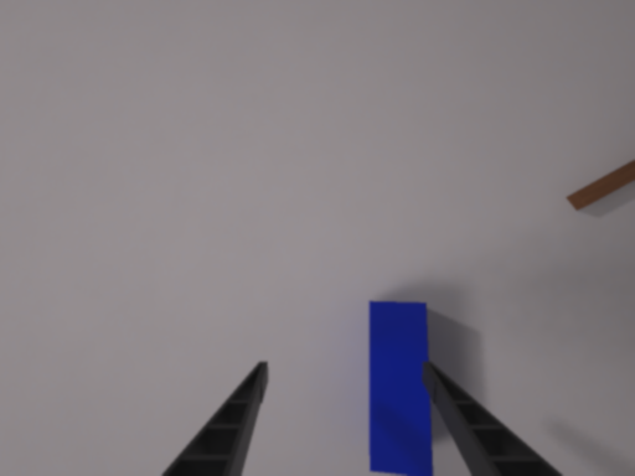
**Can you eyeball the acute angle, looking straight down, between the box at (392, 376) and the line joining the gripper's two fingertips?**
88 deg

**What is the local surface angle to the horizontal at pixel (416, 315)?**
0 deg

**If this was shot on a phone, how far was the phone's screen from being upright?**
75 deg

